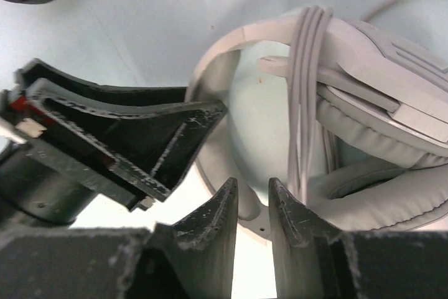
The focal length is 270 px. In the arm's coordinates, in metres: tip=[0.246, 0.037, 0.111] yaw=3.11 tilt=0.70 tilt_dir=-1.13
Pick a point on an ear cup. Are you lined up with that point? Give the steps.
Ear cup: at (364, 131)
Where the gripper would land if lowered straight down: (295, 139)
Offset right in the picture ≈ 0.055 m
Offset up in the picture ≈ 0.029 m
Picture right, in the arm's axes = (cos(yaw), sin(yaw)) = (cos(3.11), sin(3.11)) = (-1.000, 0.032)
Picture up, in the arm's axes = (-sin(yaw), cos(yaw)) = (-0.032, -1.000)
Move = offset right × picture right + offset up × picture up = 0.055 × (-1.000, 0.032) + 0.029 × (-0.032, -1.000) = (-0.056, -0.027) m
Goal = tip + move = (0.246, 0.037) + (-0.056, -0.027) = (0.190, 0.010) m
Distance to move = √((-0.056)² + (-0.027)²) = 0.062 m
Lined up (within 0.02 m)? 0.062 ≥ 0.02, so no
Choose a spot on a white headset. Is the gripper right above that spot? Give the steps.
White headset: at (399, 107)
Where the gripper would land if lowered straight down: (295, 139)
Offset right in the picture ≈ 0.070 m
Offset up in the picture ≈ 0.041 m
Picture right, in the arm's axes = (cos(yaw), sin(yaw)) = (cos(3.11), sin(3.11)) = (-1.000, 0.032)
Picture up, in the arm's axes = (-sin(yaw), cos(yaw)) = (-0.032, -1.000)
Move = offset right × picture right + offset up × picture up = 0.070 × (-1.000, 0.032) + 0.041 × (-0.032, -1.000) = (-0.071, -0.039) m
Goal = tip + move = (0.246, 0.037) + (-0.071, -0.039) = (0.175, -0.002) m
Distance to move = √((-0.071)² + (-0.039)²) = 0.081 m
Lined up (within 0.02 m)? 0.081 ≥ 0.02, so no
